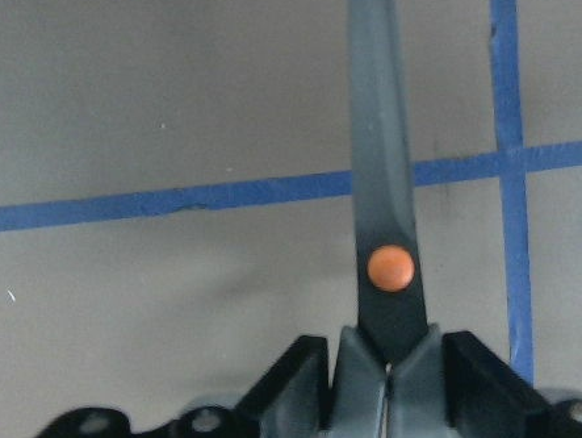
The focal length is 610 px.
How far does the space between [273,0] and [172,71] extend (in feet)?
0.15

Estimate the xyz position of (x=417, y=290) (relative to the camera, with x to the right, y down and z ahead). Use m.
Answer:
(0.029, 0.017, 0.141)

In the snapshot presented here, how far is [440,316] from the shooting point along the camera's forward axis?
0.829ft

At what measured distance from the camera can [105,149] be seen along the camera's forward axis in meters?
0.25

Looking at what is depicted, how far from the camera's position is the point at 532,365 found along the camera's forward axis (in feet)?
0.84

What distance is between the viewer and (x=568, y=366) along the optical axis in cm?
25.4

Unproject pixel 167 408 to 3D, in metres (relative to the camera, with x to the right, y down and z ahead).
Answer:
(-0.053, 0.082, 0.269)

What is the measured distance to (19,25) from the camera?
237mm

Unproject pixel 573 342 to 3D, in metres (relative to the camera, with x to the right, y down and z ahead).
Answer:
(0.120, 0.053, 0.252)

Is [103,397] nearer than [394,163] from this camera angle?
No

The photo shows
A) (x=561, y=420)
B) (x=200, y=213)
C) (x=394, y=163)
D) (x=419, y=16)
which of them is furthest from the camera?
(x=200, y=213)

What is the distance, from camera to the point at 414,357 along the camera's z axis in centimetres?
13.9

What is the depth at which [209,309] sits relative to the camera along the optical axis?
0.26 metres

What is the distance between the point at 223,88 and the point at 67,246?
91mm

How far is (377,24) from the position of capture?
142 mm

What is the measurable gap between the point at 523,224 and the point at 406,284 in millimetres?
124

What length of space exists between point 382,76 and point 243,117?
0.351ft

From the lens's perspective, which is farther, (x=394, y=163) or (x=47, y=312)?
(x=47, y=312)

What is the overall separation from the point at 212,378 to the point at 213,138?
0.335 feet

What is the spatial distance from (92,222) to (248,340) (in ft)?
0.26

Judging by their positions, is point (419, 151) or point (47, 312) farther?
point (47, 312)

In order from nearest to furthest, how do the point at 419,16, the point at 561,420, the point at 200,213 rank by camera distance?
the point at 561,420 < the point at 419,16 < the point at 200,213

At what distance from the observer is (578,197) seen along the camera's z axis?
0.24m
